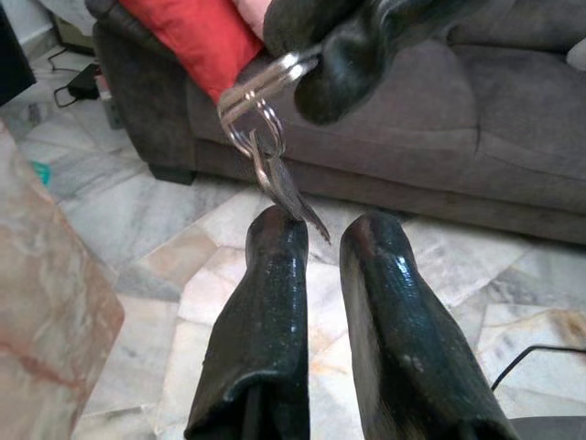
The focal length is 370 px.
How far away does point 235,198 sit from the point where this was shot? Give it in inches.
42.3 in

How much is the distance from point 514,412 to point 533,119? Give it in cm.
64.5 cm

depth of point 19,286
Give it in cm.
37.9 cm

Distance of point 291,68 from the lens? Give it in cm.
7.1 cm

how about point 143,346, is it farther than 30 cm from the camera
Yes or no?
yes

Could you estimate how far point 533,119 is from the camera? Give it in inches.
32.4 in

